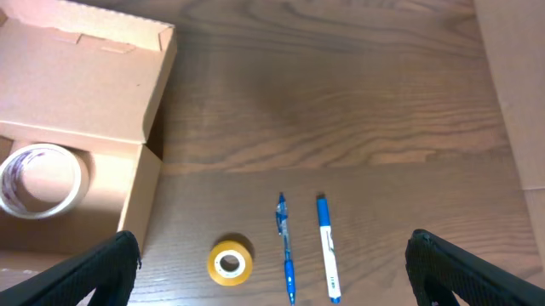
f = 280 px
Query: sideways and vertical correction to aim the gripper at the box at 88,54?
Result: The gripper is lined up with the box at 88,54 once it moves 0.21 meters left and 0.04 meters up.
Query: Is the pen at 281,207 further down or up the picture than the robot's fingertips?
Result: In the picture, the pen at 281,207 appears further up.
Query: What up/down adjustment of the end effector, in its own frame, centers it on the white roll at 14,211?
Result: The gripper's vertical error to the white roll at 14,211, expressed in its own frame, is 0.12 meters down.
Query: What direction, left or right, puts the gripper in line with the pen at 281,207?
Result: Relative to the gripper, the pen at 281,207 is on the right.
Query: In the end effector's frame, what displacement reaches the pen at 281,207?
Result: The fingertips will meet the pen at 281,207 after a gripper-frame move of 0.01 meters right, 0.16 meters down and 0.25 meters forward.
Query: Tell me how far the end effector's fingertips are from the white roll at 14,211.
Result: Measured at the fingertips, my distance to the white roll is 0.37 meters.
